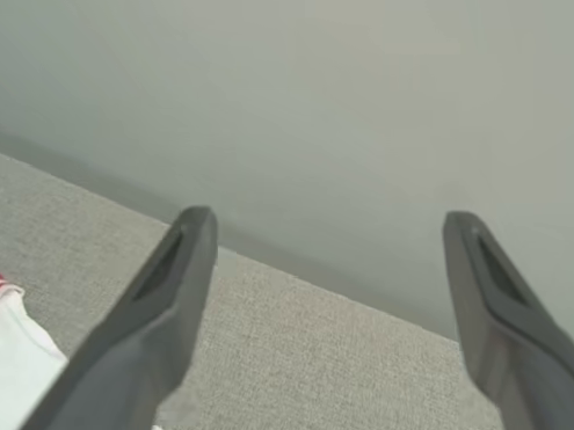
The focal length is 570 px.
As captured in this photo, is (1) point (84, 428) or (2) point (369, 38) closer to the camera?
(1) point (84, 428)

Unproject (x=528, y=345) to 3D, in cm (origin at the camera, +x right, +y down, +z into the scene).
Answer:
(3.2, 1.8, 7.7)

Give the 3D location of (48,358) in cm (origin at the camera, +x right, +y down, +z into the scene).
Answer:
(-11.2, 6.7, 27.7)

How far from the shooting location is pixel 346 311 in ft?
1.220

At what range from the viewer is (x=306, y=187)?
570 millimetres

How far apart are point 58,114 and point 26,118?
4.7 centimetres

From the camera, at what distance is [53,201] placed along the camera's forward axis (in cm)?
36.1

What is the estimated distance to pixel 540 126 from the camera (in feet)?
1.489

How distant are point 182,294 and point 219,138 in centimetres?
48.6

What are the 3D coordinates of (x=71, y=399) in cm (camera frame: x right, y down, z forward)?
(-2.5, 2.1, 6.8)

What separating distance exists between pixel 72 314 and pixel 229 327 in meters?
0.084

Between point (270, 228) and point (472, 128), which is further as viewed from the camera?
point (270, 228)

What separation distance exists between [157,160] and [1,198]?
267 millimetres

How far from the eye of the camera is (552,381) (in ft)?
0.236

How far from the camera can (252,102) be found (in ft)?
1.723

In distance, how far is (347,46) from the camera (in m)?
0.460

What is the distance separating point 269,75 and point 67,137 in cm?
26.0

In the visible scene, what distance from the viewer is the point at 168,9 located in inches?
19.23

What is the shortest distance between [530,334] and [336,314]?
0.293 m

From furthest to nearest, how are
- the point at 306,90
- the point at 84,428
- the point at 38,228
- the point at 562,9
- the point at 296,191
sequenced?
the point at 296,191, the point at 306,90, the point at 562,9, the point at 38,228, the point at 84,428

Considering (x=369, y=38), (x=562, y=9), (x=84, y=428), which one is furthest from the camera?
(x=369, y=38)

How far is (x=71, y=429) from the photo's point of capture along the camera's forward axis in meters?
0.065

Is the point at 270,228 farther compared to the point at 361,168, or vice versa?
the point at 270,228
